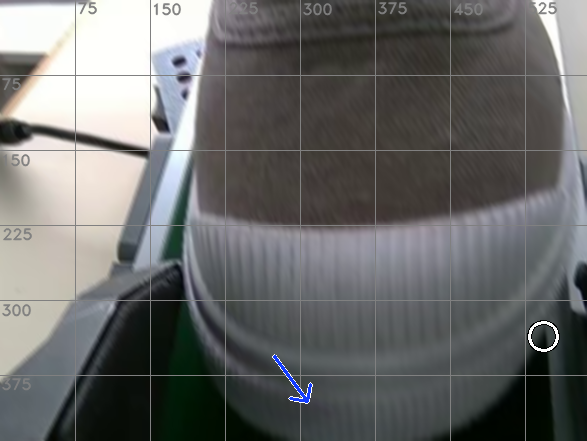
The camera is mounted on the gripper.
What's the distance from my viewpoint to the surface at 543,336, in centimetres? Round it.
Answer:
9 centimeters
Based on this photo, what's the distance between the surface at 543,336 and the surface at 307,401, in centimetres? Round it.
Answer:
4 centimeters
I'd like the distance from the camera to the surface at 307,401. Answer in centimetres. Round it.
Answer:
8 centimeters
